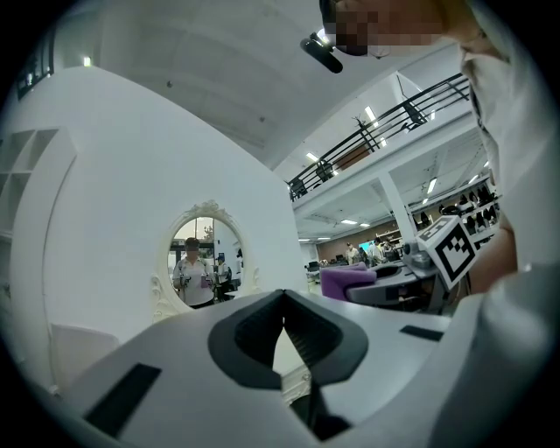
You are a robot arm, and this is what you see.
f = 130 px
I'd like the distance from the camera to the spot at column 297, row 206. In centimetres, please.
372.9
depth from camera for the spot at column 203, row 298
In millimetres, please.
600
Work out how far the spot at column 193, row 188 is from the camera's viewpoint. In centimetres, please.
74.3
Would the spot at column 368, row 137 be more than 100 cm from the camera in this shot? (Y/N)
Y
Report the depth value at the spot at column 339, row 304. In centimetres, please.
8.0
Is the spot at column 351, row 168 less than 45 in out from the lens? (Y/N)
N
